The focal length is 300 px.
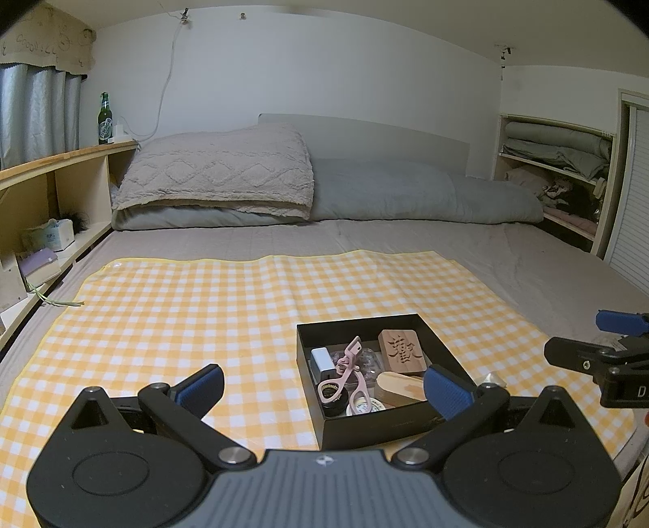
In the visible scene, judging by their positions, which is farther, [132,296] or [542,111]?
[542,111]

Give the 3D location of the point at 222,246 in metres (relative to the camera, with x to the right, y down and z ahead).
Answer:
(-0.295, -0.145, 0.845)

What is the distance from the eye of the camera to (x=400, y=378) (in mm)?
387

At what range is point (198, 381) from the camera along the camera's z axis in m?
0.11

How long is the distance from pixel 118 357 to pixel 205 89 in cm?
118.0

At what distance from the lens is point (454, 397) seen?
10.5 cm

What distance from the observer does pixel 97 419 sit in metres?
0.07

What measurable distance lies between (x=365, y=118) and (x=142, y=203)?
3.453 ft

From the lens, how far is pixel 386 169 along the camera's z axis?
1.23 m

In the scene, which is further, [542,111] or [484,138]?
[484,138]

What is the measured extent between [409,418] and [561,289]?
2.544 feet

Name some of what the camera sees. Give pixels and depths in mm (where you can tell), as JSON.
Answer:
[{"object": "tissue box", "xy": [55, 234]}, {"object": "carved wooden tile", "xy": [402, 349], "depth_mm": 445}, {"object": "pink eyelash curler", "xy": [351, 366], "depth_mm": 394}, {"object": "wooden shelf", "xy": [61, 156]}, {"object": "small black jar", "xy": [335, 396], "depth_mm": 351}, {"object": "green bottle", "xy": [104, 119], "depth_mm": 877}]

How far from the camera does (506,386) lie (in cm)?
41.0

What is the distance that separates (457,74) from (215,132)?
4.274 ft

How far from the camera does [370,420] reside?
0.30 meters

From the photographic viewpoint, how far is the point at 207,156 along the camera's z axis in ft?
2.94

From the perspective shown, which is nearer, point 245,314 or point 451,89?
point 245,314

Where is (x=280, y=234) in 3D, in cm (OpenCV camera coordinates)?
(-13.6, -19.7, 95.3)
